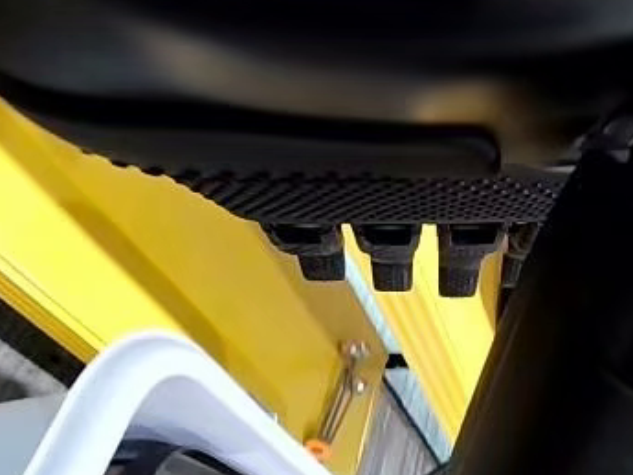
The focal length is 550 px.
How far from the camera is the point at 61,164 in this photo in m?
0.653

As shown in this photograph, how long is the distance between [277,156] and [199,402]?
35.5cm

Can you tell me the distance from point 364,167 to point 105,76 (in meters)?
0.027

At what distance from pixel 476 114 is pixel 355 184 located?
3.1 cm

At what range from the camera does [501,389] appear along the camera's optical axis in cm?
6.0

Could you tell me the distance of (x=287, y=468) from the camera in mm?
468

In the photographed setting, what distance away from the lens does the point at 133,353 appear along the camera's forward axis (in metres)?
0.328

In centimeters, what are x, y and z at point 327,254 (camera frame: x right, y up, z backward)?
(0.3, -0.4, -14.0)

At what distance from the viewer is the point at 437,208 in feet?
0.290

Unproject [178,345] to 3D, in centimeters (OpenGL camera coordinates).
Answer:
(-8.4, -6.8, -36.0)

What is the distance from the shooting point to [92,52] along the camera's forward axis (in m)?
0.058

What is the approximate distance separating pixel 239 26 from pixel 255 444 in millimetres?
427

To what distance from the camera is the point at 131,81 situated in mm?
60

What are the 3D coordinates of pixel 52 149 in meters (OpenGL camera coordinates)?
(-0.258, 0.081, -0.647)

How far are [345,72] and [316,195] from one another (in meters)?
0.037

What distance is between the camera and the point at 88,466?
0.283 m

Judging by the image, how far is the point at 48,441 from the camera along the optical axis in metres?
0.282

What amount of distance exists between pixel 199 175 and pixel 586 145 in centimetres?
5.0
